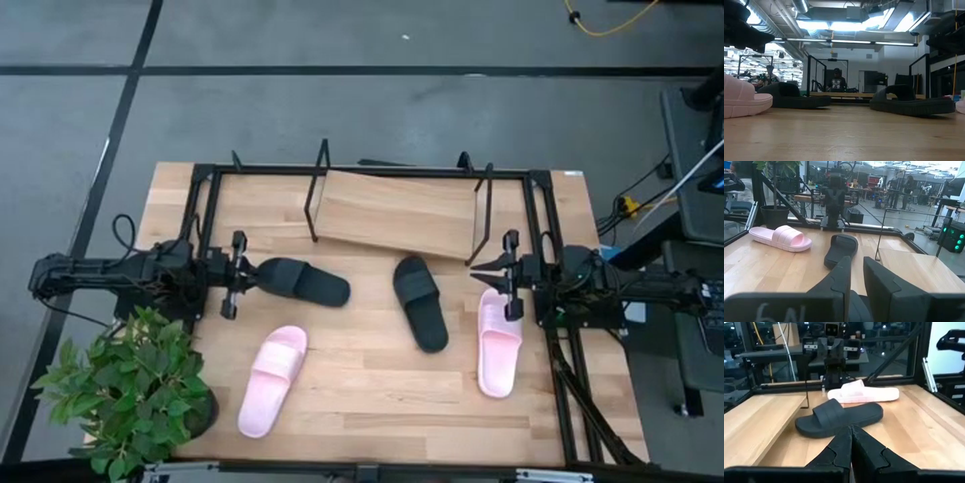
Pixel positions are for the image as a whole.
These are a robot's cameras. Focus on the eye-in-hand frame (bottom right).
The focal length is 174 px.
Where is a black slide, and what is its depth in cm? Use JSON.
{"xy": [838, 418], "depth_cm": 41.7}
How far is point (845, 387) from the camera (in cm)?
63.4
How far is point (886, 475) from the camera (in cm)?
5.2
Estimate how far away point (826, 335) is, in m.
0.576
